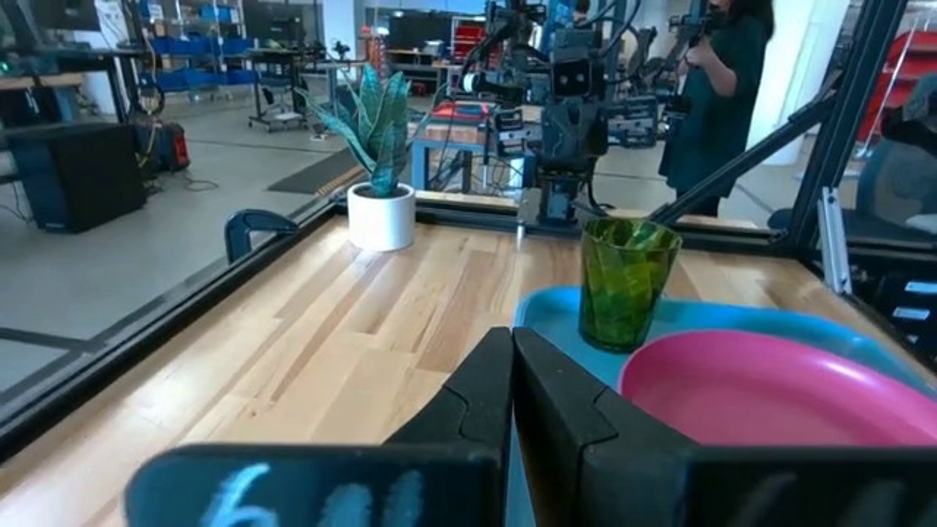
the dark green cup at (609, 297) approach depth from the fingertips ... 31 cm.
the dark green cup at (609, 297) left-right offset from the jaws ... 12 cm right.
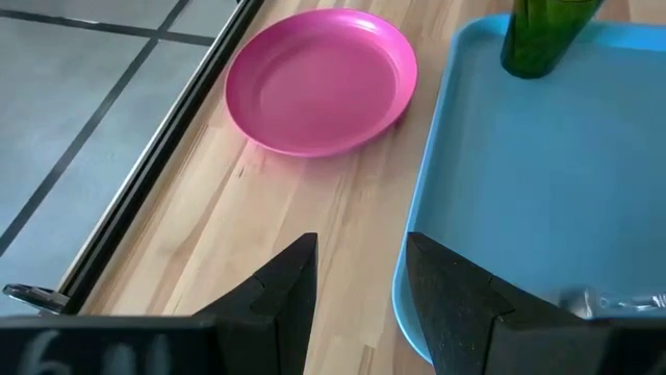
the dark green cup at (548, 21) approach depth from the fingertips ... 30 cm.
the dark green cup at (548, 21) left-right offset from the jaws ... 22 cm right.
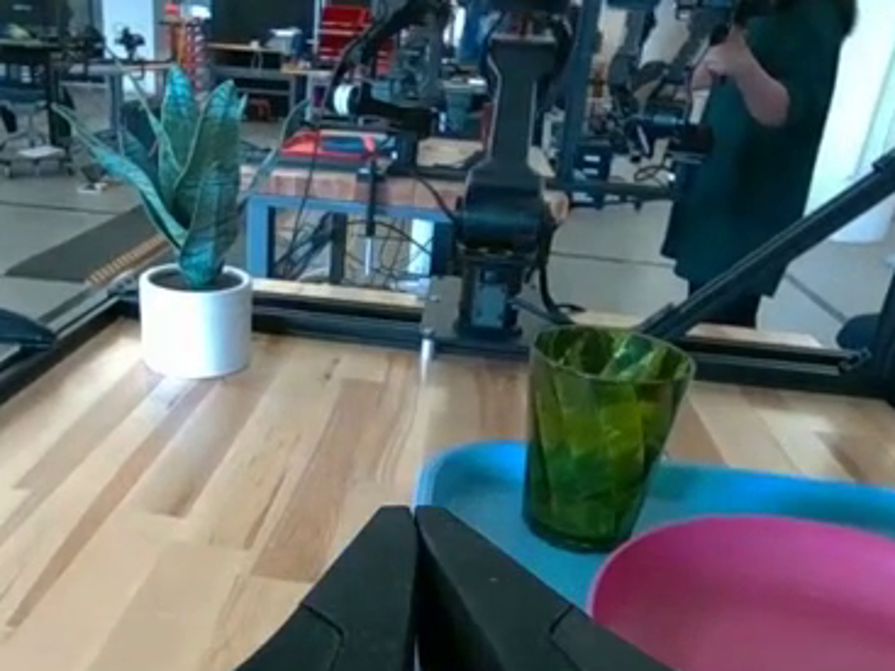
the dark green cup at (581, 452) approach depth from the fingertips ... 31 cm.
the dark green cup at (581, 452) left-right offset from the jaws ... 12 cm right.
